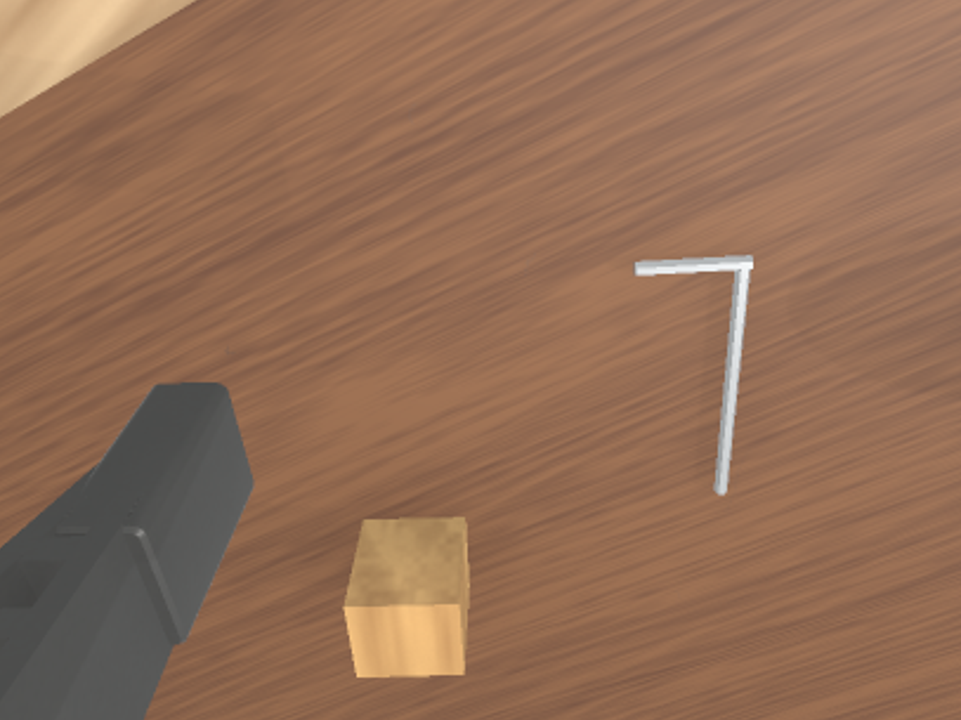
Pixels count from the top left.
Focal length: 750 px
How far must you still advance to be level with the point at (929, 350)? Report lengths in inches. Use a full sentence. Moving straight along its axis, the tool tip reaches the level of the point at (929, 350) after 2.2 inches.
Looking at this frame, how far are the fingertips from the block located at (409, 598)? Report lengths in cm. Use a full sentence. The distance from the fingertips to the block located at (409, 598) is 8.9 centimetres.
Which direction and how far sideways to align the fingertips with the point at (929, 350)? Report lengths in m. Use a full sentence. Measured sideways from the fingers, the position of the point at (929, 350) is 0.077 metres right.
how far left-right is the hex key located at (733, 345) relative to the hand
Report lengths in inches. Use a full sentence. Measured sideways from the fingers, the position of the hex key located at (733, 345) is 1.3 inches right.
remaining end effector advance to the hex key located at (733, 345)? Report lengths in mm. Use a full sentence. The along-axis distance from the fingertips to the hex key located at (733, 345) works out to 53 millimetres.
